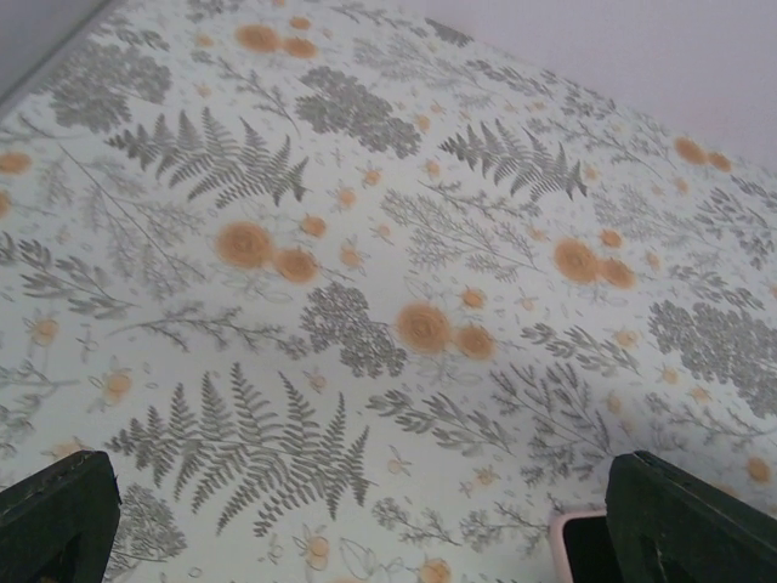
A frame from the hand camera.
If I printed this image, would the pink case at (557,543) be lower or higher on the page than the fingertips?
lower
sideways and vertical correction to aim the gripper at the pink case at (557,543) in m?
right by 0.127, down by 0.218
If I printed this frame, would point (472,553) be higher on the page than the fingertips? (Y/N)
N
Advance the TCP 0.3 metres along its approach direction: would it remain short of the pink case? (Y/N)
N
